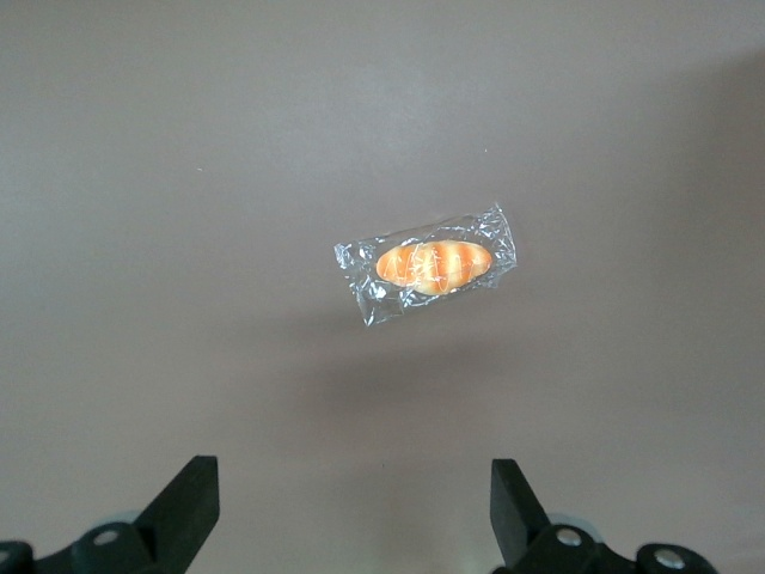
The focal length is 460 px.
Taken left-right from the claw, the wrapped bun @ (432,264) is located 0.07m right.
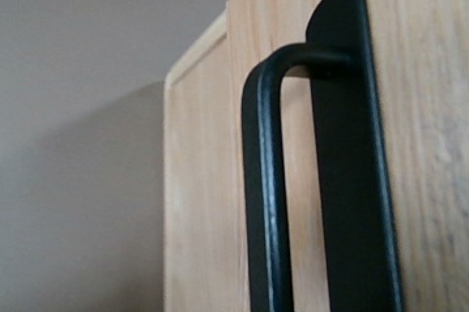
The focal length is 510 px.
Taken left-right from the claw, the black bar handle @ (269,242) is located 0.04m right.
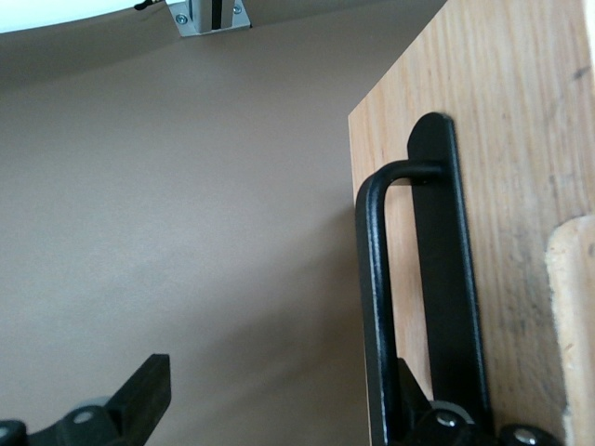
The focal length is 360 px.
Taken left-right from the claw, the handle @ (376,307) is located 0.04m right.
